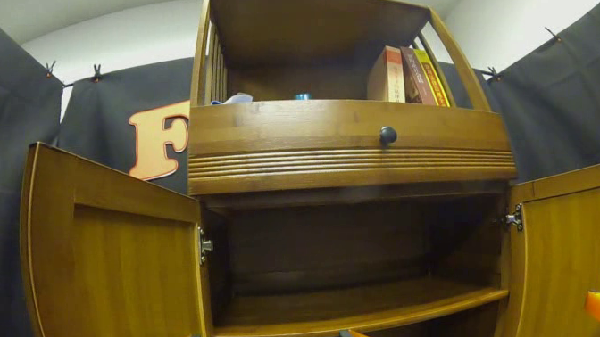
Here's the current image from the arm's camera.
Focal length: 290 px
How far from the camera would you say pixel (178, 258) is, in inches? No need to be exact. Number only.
12
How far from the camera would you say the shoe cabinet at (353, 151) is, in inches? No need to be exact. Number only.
16
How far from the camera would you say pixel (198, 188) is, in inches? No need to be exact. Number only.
14
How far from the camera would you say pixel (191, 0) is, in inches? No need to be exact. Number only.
59
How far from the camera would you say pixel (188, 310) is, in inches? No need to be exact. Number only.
12
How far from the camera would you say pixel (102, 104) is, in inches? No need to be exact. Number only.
39
